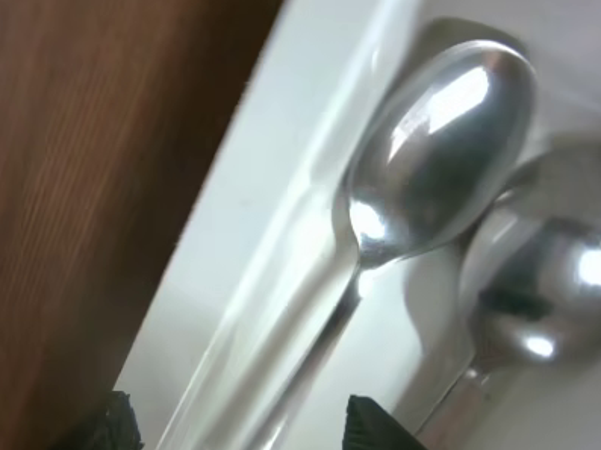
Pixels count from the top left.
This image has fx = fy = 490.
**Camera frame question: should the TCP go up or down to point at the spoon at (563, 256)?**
up

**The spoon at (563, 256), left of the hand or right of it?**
right

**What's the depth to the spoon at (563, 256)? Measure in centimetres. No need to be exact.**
12 centimetres

